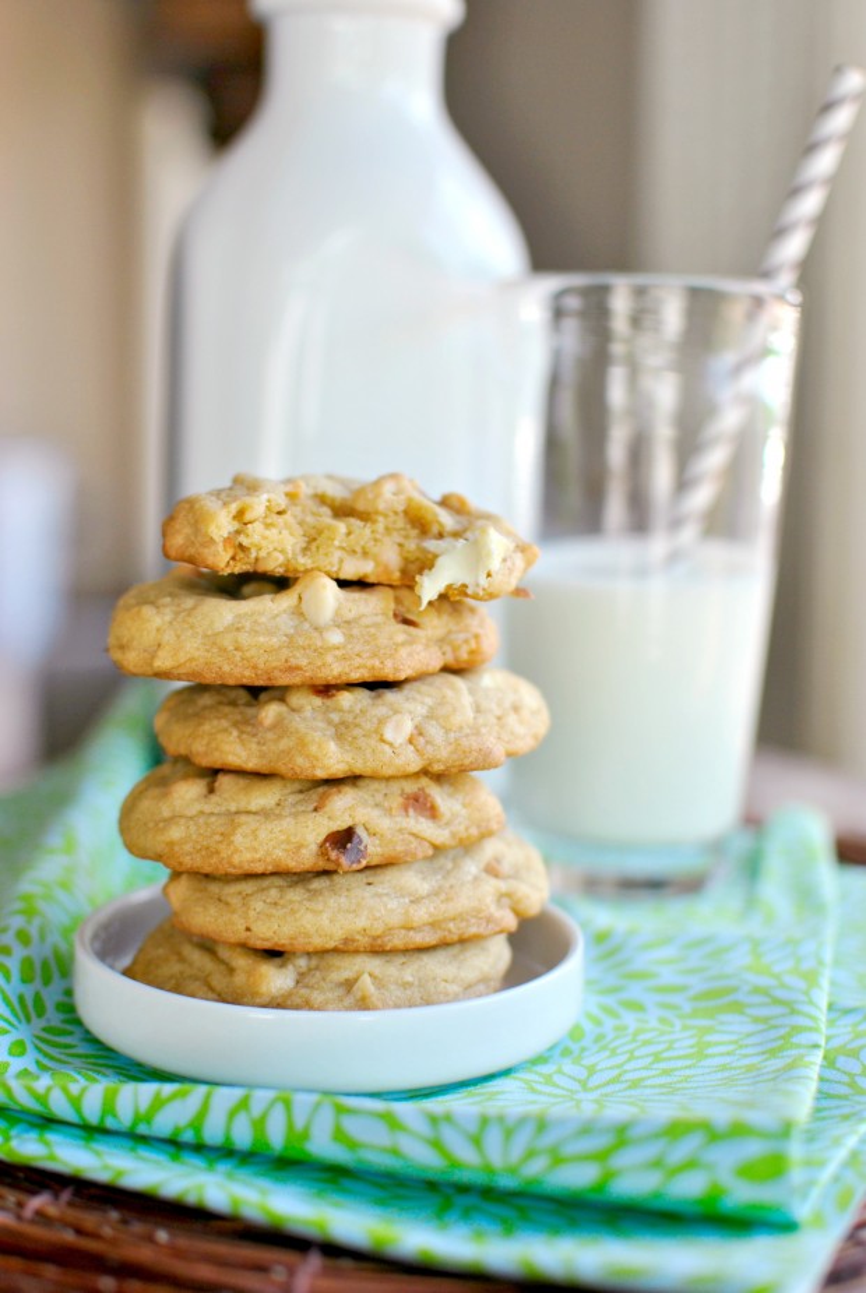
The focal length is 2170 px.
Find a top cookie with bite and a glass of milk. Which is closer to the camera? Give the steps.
Top cookie with bite: pixel (349, 535), depth ≈ 41.4 cm
Glass of milk: pixel (640, 581), depth ≈ 57.6 cm
Comparison: 41.4 < 57.6
Closer to the camera: top cookie with bite
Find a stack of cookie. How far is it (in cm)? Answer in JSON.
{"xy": [331, 747], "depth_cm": 39.6}
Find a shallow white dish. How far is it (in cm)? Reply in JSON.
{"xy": [326, 1033], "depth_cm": 38.8}
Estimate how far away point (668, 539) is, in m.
0.576
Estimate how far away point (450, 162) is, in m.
0.620
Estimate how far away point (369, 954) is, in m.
0.407
